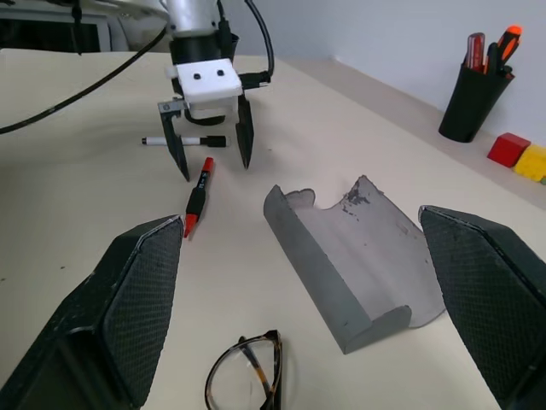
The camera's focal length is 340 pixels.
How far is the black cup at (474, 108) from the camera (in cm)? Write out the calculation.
Real size ≈ 11.8 cm
Edges: (462, 142), (486, 75)
Apparent size = √((486 - 462)² + (142 - 75)²) = 71 px
Depth = focal length · real size / apparent size = 340 · 11.8 / 71 = 56.5 cm
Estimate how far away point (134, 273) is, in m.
0.067
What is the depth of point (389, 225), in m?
0.320
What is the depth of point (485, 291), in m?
0.071
